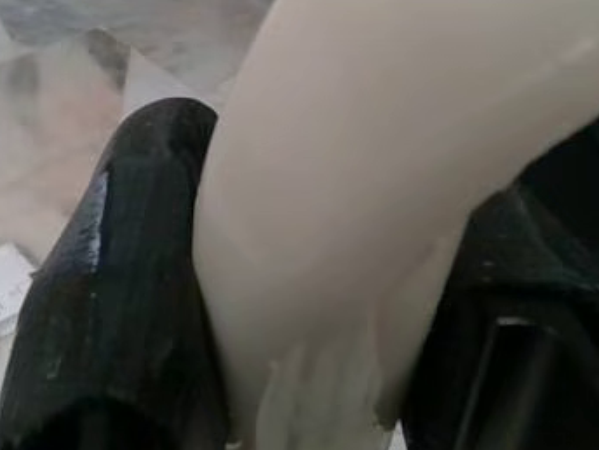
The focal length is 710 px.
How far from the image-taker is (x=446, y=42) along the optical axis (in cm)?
7.3

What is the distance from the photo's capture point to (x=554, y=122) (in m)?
0.079

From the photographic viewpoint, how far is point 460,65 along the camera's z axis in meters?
0.073

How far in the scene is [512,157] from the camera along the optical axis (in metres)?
0.083

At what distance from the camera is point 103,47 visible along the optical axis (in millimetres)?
1370

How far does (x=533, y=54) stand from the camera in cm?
7.1

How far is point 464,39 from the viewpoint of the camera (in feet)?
0.235

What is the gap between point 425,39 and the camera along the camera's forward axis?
7.4 centimetres
